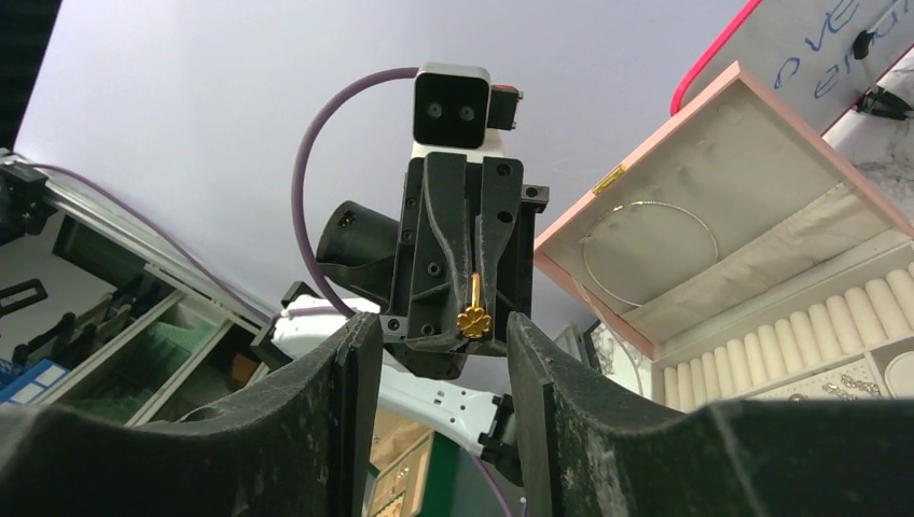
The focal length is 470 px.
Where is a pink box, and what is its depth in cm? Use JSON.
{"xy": [811, 234], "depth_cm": 35.0}
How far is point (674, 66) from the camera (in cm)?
62.9
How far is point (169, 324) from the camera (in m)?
2.50
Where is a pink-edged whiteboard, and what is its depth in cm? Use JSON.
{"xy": [788, 38], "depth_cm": 36.1}
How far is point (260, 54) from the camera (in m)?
0.66
